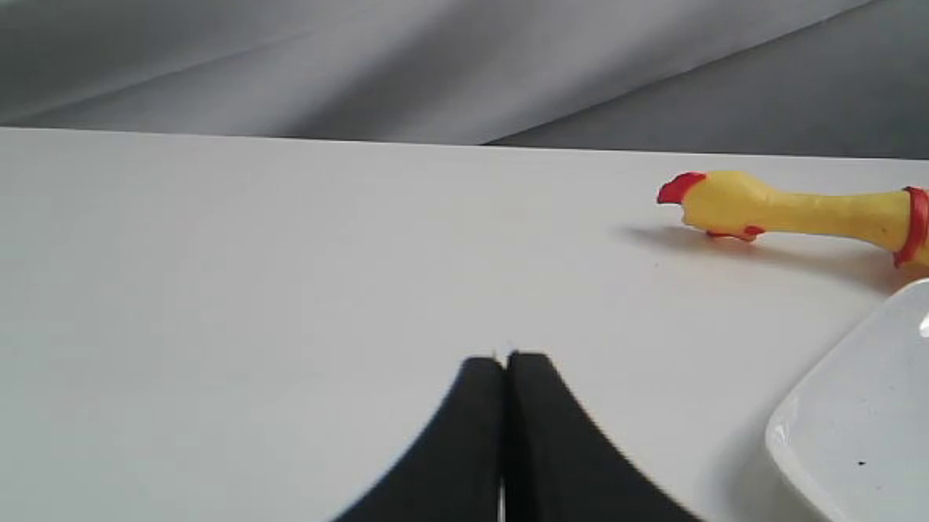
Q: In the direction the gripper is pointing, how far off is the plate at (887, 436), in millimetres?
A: 223 mm more.
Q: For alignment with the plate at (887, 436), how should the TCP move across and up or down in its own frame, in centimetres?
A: It's 18.9 cm right and 15.4 cm down in the gripper's frame.
